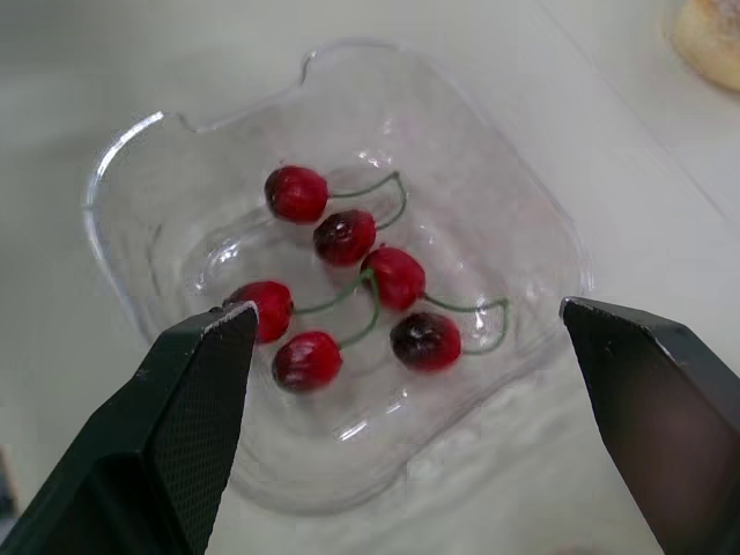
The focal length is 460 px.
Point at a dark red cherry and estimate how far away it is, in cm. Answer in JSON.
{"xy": [424, 340], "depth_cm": 19.6}
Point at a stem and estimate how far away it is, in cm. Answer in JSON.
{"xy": [368, 274], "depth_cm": 21.0}
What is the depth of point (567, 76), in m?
0.290
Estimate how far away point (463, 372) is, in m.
0.219
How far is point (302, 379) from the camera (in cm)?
19.0
